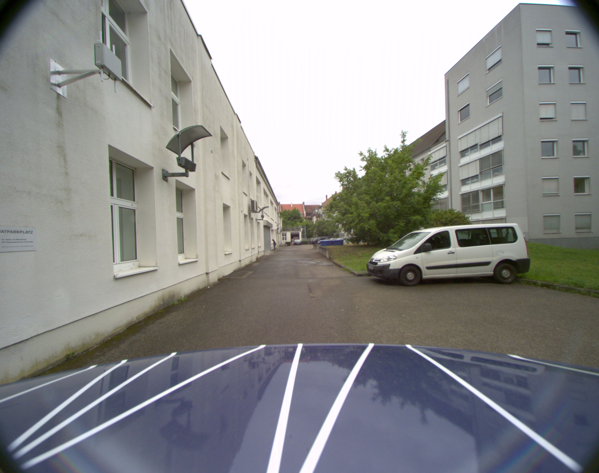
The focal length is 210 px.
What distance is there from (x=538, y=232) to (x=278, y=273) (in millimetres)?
21734

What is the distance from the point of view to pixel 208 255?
740 centimetres

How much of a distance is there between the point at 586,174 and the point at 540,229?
5.93m

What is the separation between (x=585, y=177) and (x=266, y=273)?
88.7 ft

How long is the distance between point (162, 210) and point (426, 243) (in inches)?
296

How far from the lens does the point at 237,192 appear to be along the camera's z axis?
11721 millimetres

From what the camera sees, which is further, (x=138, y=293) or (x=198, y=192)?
(x=198, y=192)

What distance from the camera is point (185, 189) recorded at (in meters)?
6.14

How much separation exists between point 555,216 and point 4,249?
2862 centimetres

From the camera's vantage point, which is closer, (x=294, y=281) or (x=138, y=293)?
(x=138, y=293)

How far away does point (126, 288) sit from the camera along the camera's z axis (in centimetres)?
391

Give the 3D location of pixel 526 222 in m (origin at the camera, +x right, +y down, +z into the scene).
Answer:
(18.59, -1.39, 17.34)

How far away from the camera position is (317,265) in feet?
45.3

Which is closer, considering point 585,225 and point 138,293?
point 138,293

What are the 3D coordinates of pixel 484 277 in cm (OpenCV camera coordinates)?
(570, 121, 654)

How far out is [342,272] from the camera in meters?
10.6

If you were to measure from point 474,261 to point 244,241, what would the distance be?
10.9 metres

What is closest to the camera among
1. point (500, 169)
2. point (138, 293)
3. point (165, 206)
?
point (138, 293)

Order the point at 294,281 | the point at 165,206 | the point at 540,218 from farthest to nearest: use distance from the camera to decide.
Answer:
the point at 540,218 → the point at 294,281 → the point at 165,206

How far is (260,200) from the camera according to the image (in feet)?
70.5

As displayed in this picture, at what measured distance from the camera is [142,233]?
4.66 metres

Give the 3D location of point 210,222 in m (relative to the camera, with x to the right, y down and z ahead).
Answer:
(-3.32, -0.58, 7.73)

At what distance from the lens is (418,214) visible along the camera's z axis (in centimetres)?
1401
